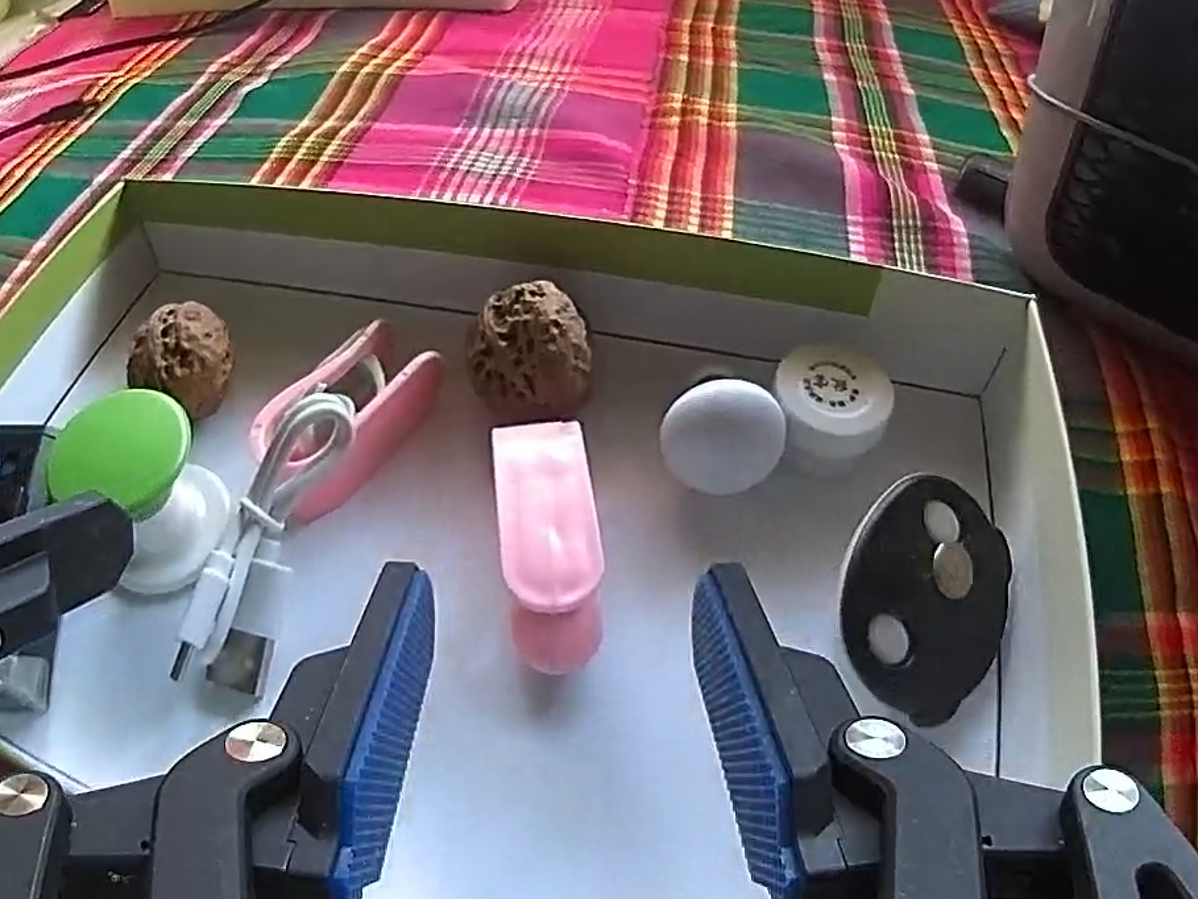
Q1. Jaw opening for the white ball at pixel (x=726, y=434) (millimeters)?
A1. My estimate is 26 millimeters.

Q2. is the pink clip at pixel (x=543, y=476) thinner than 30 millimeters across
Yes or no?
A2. yes

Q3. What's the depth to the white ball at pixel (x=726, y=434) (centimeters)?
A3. Depth: 16.0 centimeters.

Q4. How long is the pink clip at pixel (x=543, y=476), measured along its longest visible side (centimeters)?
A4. I make the pink clip at pixel (x=543, y=476) about 4.8 centimeters.

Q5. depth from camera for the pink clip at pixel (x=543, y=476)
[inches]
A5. The depth is 5.9 inches.

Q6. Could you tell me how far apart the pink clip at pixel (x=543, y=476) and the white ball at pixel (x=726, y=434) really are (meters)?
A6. Around 0.038 meters.

